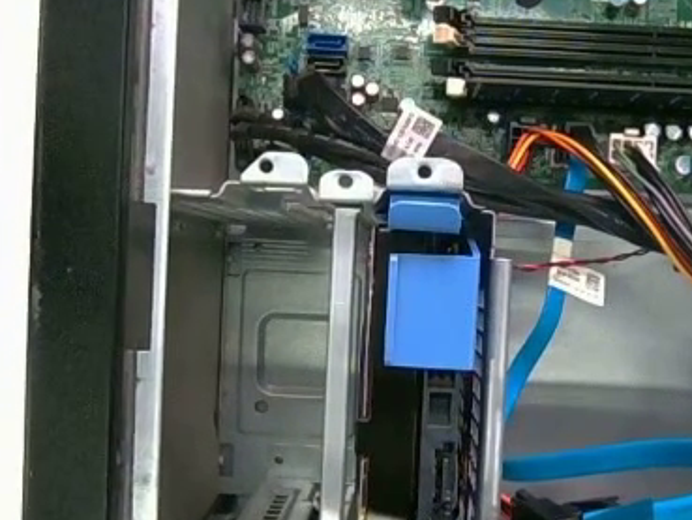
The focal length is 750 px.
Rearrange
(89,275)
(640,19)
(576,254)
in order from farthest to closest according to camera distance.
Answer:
(640,19) → (576,254) → (89,275)

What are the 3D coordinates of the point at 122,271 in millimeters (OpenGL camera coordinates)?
(-47, -2, -161)

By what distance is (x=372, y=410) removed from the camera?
0.176 m

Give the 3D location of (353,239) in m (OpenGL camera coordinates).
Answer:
(0.002, 0.005, -0.174)

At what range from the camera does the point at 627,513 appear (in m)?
0.163

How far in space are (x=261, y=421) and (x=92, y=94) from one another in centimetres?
19.8

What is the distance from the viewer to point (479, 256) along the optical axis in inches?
6.75

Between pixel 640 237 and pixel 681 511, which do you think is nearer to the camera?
pixel 681 511

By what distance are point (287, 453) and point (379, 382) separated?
0.163 meters

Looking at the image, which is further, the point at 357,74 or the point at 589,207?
the point at 357,74

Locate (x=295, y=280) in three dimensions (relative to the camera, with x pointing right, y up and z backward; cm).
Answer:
(-2.1, -0.9, -32.6)

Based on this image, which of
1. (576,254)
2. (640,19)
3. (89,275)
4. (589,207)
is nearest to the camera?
(89,275)

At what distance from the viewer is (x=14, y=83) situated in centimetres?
34.3

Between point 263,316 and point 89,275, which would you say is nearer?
point 89,275

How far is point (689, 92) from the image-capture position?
0.282 meters

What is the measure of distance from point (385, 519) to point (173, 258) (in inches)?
4.38

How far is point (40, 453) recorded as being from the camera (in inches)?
6.26

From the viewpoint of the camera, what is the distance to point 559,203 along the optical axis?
25.3cm

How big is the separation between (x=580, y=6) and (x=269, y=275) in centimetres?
17.4

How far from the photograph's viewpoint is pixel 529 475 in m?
0.218

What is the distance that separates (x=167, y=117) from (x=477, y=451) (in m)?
0.106

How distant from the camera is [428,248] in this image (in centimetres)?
17.5

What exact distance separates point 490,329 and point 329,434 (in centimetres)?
4.6
